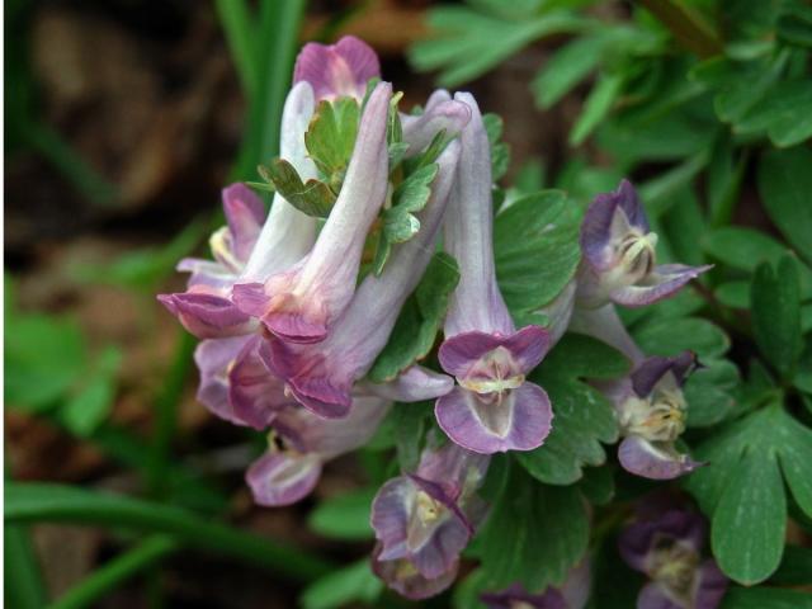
Measure the straight-line distance from the tubular flower at (486, 325) to the pale lavender petal at (364, 315). 0.7 cm
The pale lavender petal at (364, 315) — depth? 10.3 cm
Give me the depth of the tubular flower at (486, 325). 10.2 cm
